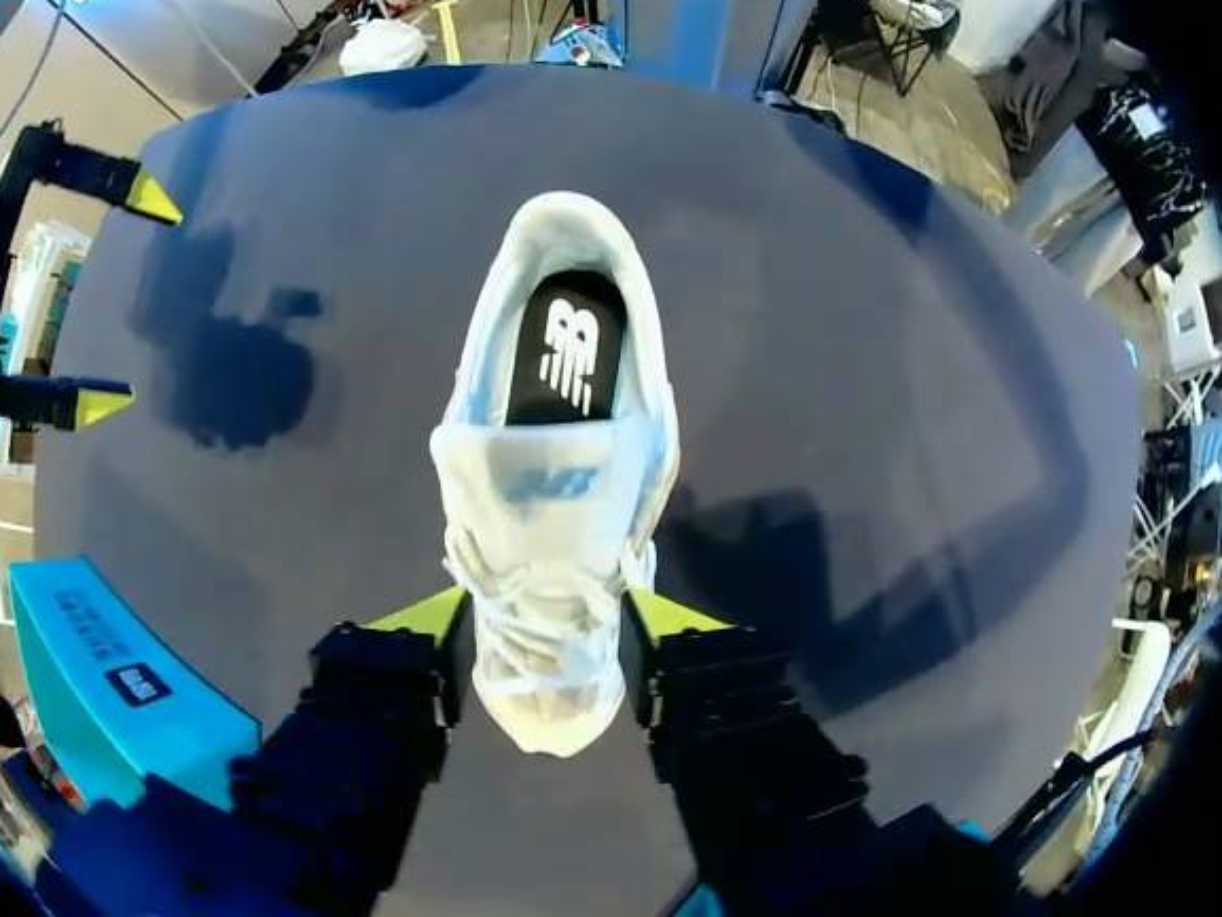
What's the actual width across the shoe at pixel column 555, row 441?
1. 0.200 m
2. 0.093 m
2
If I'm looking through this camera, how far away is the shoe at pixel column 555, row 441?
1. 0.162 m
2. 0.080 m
1
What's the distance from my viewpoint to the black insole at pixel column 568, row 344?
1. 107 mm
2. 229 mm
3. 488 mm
2
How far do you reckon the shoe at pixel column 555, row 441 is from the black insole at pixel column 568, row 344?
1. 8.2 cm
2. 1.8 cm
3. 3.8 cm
1
